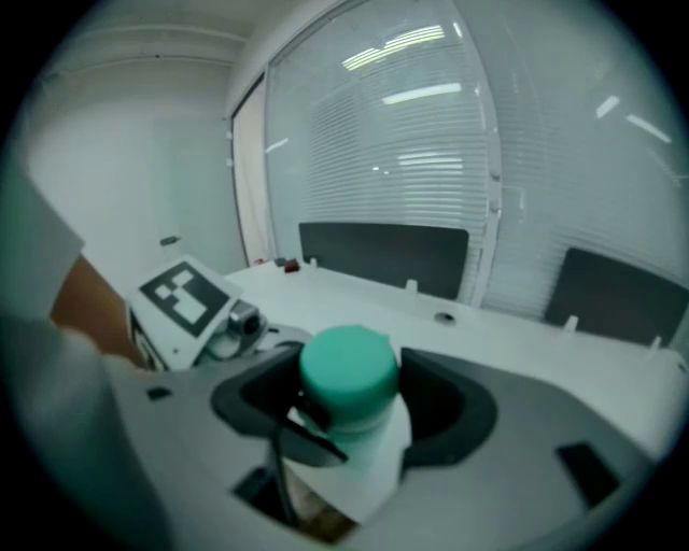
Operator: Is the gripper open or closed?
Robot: Closed around an object
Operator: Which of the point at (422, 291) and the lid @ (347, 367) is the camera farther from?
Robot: point at (422, 291)
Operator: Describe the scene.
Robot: A gripper with dark fingers holds a white object with a green top in a bright room. Behind it is a long white table with dark upright panels, in front of glass walls with blinds. To the left is a white panel with a black-and-white square marker.
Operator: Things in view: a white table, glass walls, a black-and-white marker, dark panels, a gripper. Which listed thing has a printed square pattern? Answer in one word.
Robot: Marker
